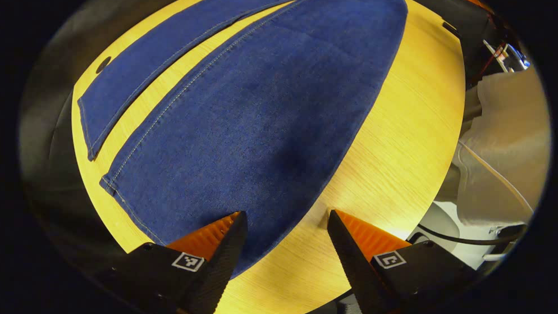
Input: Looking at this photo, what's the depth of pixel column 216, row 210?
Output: 12.7 centimeters
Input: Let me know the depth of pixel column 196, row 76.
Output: 14.7 centimeters
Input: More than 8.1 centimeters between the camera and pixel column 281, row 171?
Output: yes
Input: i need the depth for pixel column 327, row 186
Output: 13.1 centimeters
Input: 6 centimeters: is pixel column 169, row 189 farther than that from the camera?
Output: yes
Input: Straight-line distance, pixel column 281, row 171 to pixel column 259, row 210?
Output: 3.8 centimeters
